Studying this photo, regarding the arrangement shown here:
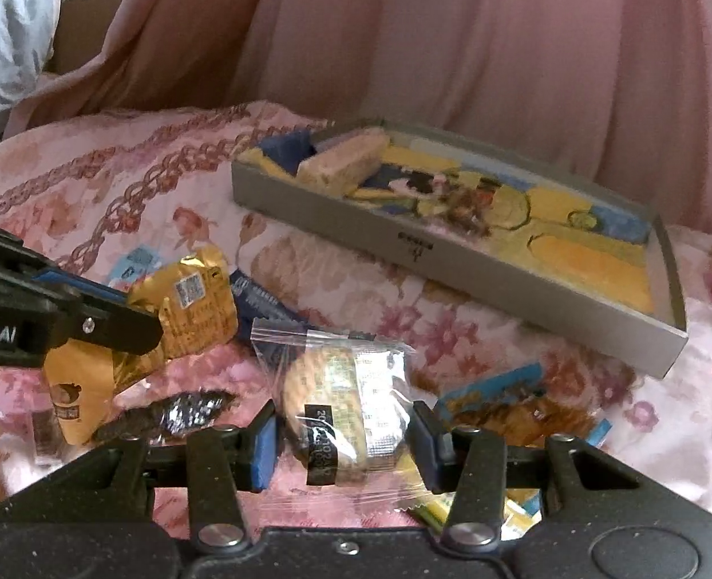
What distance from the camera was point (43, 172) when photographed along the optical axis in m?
0.40

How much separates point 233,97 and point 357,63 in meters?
0.23

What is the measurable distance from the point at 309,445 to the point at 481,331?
0.562 ft

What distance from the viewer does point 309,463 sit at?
118 millimetres

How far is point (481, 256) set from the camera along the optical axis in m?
0.24

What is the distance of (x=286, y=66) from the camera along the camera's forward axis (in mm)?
601

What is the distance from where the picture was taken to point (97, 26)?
2.802 feet

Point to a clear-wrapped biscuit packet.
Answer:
(348, 406)

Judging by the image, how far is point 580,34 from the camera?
44.2 centimetres

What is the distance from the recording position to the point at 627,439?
216 mm

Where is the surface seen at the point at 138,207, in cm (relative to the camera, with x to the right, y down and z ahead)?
(-19.0, -7.4, 33.6)

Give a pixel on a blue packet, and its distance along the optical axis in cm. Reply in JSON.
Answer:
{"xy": [284, 149], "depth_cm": 37.0}

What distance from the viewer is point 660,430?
0.21 meters

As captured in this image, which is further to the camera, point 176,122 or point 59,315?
point 176,122

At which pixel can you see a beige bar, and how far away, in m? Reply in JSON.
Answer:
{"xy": [342, 166], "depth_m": 0.332}

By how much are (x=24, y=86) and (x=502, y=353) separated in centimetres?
74.4

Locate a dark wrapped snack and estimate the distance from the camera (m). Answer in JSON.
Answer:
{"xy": [170, 415], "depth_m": 0.194}

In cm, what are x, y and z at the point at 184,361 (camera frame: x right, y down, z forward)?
(-10.4, 4.3, 24.2)

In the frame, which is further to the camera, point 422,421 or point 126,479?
point 422,421

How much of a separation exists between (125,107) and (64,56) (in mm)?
713

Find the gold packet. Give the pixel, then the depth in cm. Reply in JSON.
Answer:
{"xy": [193, 309], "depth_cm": 17.9}

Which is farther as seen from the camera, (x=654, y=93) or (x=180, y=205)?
(x=654, y=93)
